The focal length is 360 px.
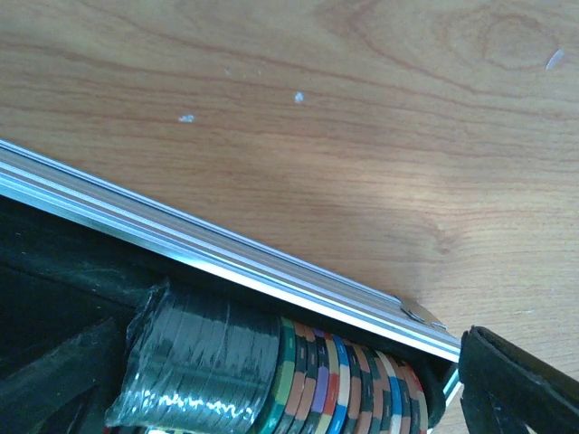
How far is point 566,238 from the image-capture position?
0.148 meters

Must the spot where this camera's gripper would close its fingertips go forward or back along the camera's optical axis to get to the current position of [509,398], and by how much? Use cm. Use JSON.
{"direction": "back", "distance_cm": 2.2}

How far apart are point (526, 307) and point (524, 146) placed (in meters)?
0.072

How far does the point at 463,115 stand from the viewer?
4.89 inches

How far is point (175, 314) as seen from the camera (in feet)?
0.294

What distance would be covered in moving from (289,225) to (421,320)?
0.191 ft

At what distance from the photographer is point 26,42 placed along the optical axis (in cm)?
9.5

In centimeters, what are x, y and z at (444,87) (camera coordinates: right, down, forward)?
(5.3, -4.4, 12.0)

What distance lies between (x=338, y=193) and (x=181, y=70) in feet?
0.208

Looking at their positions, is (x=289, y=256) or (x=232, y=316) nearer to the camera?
(x=232, y=316)

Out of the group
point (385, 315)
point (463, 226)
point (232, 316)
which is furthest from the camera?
point (463, 226)

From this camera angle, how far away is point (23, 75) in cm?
9.7

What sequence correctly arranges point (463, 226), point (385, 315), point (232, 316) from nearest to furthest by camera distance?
point (232, 316), point (385, 315), point (463, 226)

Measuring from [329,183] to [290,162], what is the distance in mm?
16

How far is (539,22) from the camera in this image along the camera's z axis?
0.120 metres

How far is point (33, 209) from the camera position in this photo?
0.101m

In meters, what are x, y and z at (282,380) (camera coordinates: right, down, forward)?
(-0.002, 0.043, 0.092)

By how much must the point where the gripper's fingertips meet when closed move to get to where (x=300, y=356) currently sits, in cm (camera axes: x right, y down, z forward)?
(0.2, 0.7, 0.2)

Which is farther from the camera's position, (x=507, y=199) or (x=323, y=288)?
(x=507, y=199)

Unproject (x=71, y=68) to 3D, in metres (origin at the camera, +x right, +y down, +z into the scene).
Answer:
(-0.062, -0.042, 0.099)

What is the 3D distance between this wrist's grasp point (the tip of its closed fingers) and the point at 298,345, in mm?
5

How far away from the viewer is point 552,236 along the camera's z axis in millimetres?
146

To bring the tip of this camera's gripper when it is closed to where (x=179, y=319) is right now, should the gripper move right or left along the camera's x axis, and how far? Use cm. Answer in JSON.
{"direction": "left", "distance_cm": 2.9}

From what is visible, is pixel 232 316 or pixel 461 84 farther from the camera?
pixel 461 84

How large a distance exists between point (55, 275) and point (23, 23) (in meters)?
0.071

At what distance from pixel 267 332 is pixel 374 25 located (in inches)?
3.88

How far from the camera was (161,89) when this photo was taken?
0.343 ft
